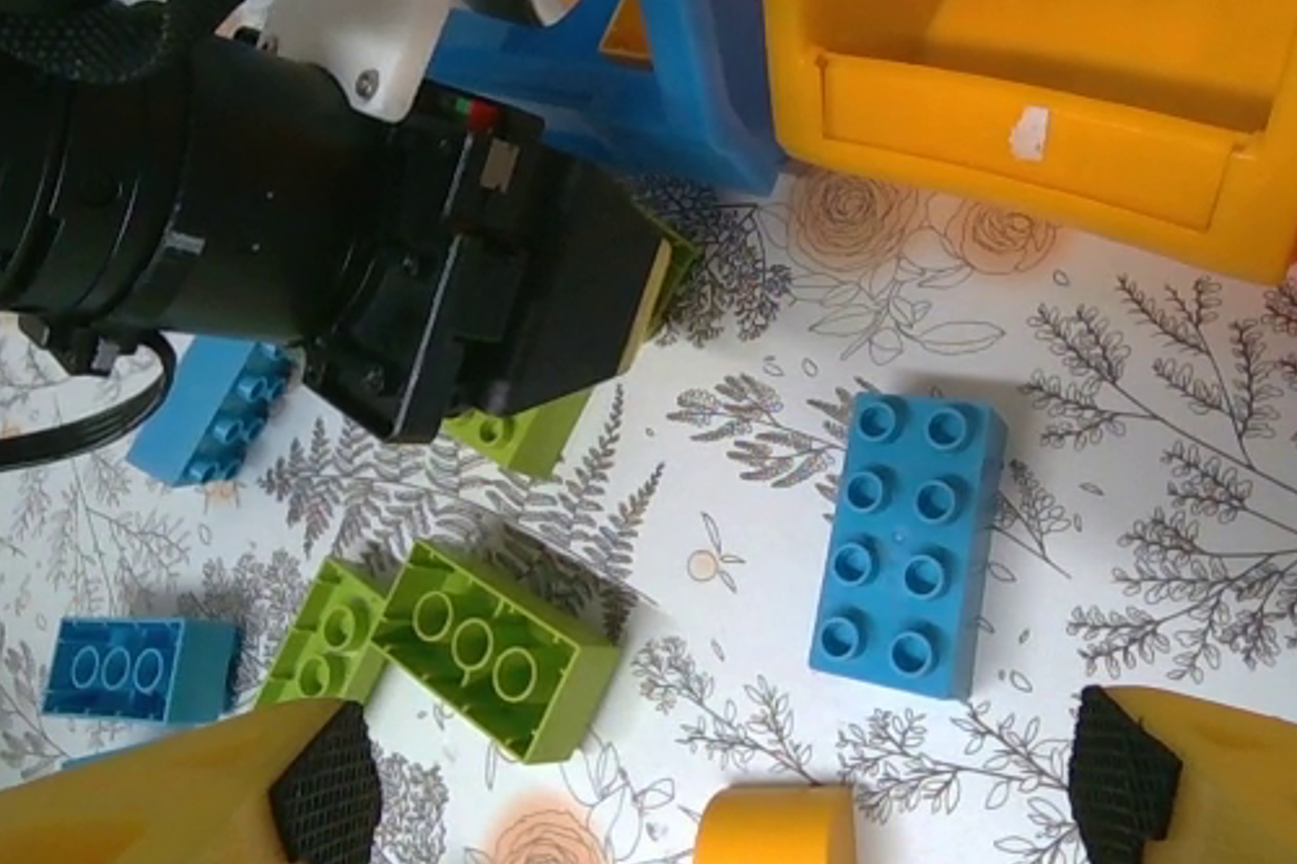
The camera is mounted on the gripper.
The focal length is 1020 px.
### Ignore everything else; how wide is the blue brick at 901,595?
1.3 inches

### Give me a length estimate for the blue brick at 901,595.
2.5 inches

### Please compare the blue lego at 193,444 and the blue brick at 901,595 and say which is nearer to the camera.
the blue brick

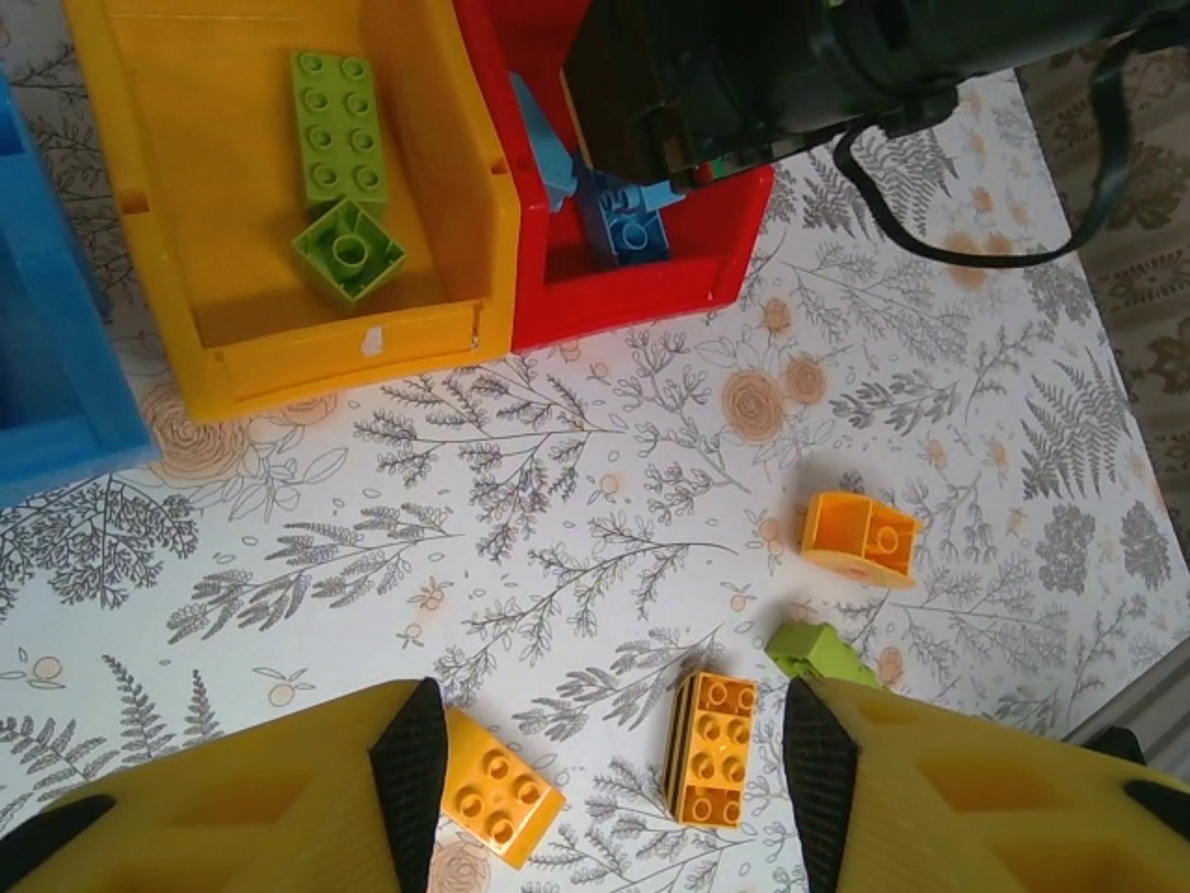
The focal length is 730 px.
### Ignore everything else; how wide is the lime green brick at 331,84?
1.2 inches

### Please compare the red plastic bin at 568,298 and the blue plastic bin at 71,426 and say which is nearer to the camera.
the blue plastic bin

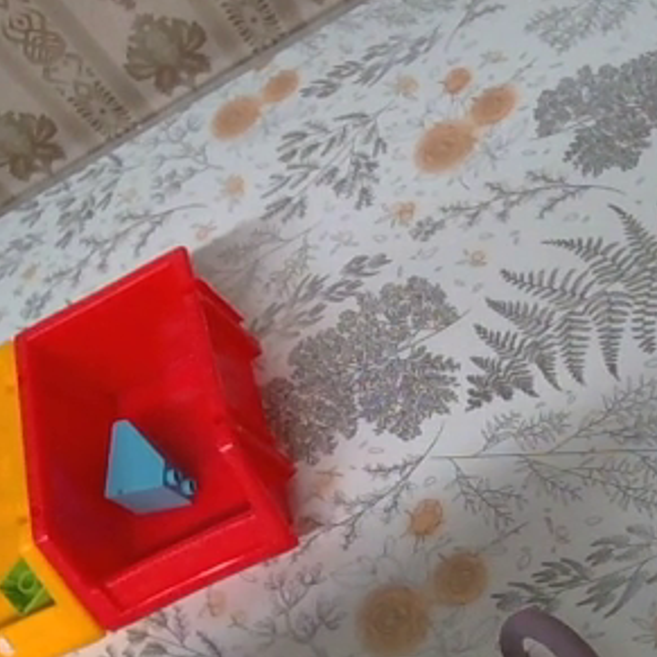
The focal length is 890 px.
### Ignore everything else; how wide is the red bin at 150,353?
5.3 inches

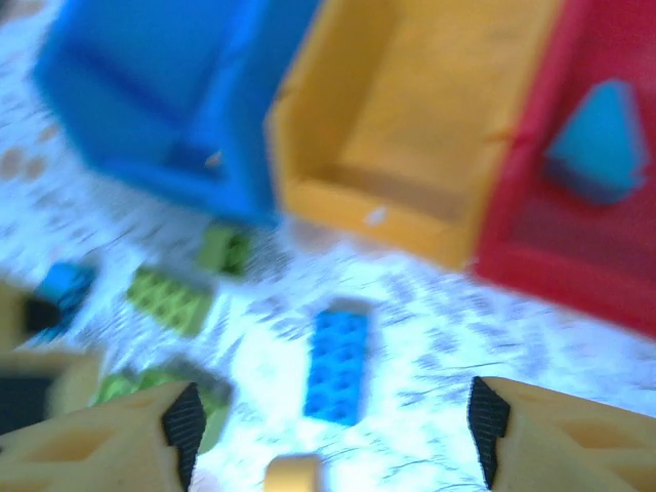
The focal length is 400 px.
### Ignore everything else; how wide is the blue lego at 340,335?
1.2 inches

